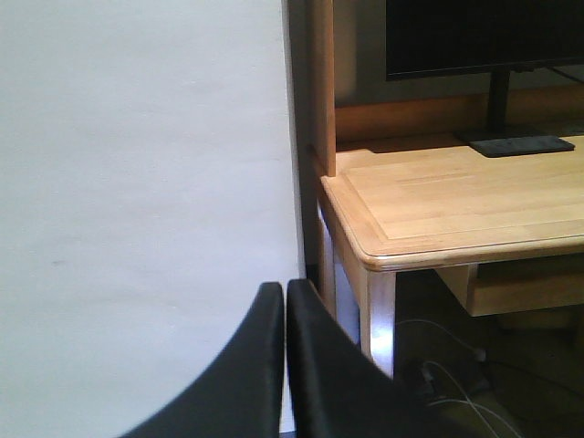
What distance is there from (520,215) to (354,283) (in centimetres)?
24.6

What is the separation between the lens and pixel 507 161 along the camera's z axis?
836mm

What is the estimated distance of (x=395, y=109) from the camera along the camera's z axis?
1.018 meters

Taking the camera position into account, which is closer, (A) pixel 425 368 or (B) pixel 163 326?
(B) pixel 163 326

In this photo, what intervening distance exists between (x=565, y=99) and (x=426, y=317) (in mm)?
825

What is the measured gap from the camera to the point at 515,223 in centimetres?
61.1

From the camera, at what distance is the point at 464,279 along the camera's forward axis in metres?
0.602

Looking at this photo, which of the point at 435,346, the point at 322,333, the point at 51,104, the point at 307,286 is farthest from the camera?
the point at 435,346

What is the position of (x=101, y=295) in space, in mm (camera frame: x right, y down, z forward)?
(-351, 187, 882)

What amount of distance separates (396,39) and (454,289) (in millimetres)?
461

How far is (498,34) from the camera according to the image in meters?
0.840

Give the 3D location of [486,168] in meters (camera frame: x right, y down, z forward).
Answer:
(0.362, -0.054, 0.812)

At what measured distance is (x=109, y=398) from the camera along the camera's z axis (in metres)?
0.983

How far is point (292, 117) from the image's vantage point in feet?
2.570

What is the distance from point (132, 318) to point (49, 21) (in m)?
0.556

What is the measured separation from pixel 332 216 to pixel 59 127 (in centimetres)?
47.6

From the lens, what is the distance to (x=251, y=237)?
85.9 cm

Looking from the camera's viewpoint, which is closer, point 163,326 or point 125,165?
point 125,165

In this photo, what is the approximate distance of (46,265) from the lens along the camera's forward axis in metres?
0.849

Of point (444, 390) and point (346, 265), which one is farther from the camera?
point (444, 390)

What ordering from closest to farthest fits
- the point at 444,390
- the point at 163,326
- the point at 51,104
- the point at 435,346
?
the point at 51,104 → the point at 163,326 → the point at 444,390 → the point at 435,346

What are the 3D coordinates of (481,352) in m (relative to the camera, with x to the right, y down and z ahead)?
(0.586, 0.456, 1.353)

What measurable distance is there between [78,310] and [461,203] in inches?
28.68
